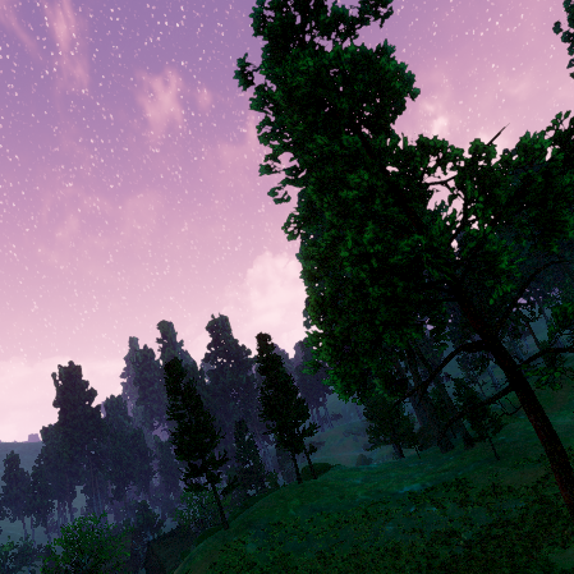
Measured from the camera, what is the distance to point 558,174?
30.8 ft

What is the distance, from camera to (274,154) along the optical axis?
12283 mm

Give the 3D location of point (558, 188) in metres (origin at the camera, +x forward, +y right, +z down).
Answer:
(8.54, 5.37, -1.92)

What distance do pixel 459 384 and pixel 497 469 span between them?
16.5 meters

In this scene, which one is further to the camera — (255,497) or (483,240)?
(255,497)

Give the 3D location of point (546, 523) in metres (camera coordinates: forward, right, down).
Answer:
(22.27, 14.34, 13.18)

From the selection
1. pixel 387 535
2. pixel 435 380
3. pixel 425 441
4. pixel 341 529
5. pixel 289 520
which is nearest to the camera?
pixel 387 535

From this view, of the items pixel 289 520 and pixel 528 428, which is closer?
pixel 289 520

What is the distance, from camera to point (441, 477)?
3507cm

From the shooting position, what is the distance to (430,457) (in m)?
44.5

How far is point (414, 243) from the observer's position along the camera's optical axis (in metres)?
8.34

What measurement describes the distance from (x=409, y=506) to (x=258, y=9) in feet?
111

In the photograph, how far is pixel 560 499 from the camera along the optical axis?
80.7ft

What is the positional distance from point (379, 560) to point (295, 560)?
6758 mm

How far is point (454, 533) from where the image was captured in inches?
1042

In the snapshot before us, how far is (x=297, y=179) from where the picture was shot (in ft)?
43.9

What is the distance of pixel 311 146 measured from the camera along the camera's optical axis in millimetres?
10050

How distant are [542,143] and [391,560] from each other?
28.0 meters

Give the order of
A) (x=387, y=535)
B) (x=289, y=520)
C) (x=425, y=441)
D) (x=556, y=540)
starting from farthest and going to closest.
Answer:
1. (x=425, y=441)
2. (x=289, y=520)
3. (x=387, y=535)
4. (x=556, y=540)

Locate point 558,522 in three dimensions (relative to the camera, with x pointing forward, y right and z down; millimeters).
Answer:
(21735, 14599, 12774)

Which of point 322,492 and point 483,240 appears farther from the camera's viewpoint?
point 322,492

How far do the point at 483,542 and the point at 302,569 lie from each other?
43.3ft

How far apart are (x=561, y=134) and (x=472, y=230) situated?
13.3 ft
